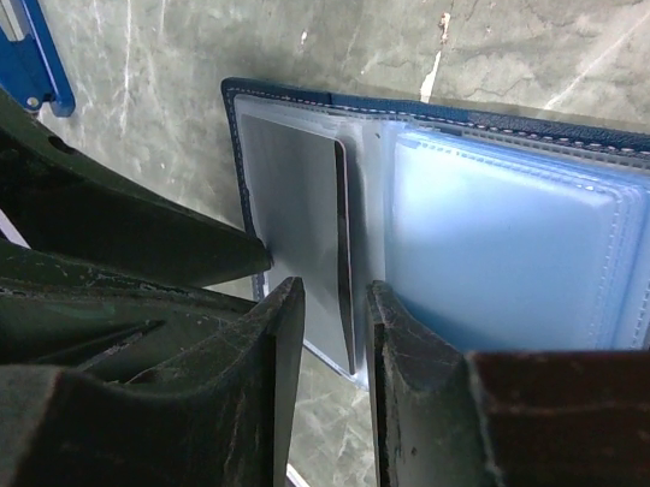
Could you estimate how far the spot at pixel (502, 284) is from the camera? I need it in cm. About 10.6 centimetres.
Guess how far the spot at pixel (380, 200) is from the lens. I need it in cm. About 13.0 centimetres.
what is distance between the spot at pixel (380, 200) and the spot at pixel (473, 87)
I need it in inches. About 1.5 inches.
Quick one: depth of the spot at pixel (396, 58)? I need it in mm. About 120 millimetres.
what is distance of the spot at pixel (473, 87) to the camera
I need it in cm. About 10.6 centimetres.
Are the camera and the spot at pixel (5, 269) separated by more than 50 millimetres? Yep.
